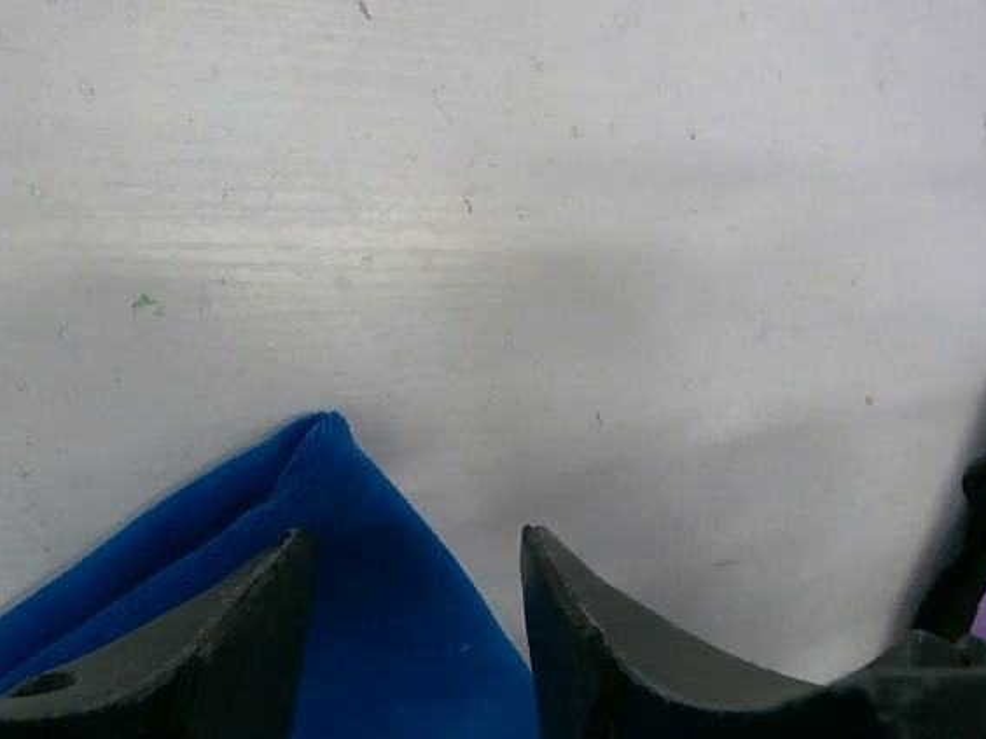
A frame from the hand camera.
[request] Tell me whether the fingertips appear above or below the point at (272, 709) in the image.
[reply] above
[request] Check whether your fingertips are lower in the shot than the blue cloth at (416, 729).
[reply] no
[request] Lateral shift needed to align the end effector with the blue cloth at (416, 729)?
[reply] left: 0.3 cm
